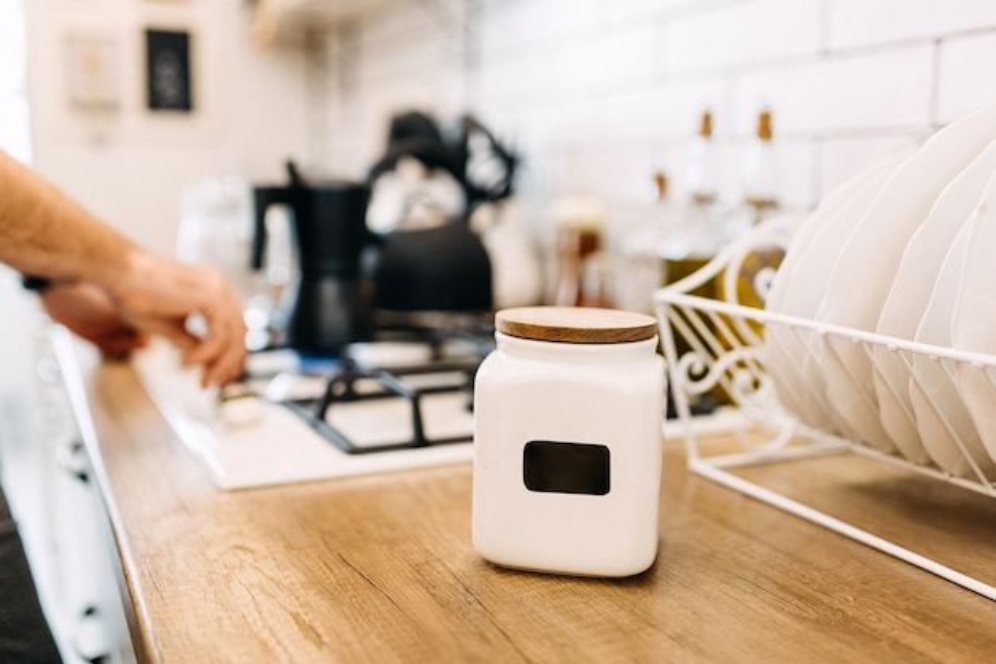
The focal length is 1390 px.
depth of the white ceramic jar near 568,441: 31 inches
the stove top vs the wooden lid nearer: the wooden lid
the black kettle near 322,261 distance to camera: 52 inches
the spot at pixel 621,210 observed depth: 58 inches
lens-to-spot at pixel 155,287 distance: 46 inches
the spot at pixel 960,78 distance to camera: 41 inches
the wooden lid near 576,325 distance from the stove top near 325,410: 13 inches
